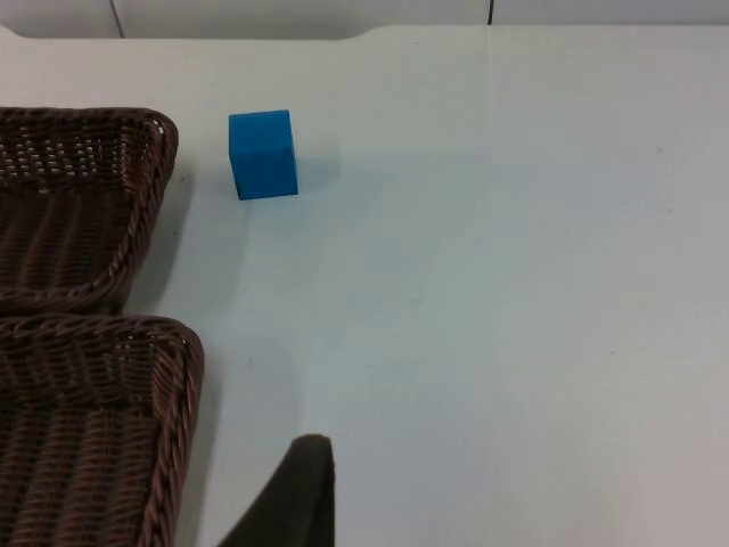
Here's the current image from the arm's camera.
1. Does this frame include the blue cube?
yes
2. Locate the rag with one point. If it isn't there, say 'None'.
None
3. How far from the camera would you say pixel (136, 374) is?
41.7 cm
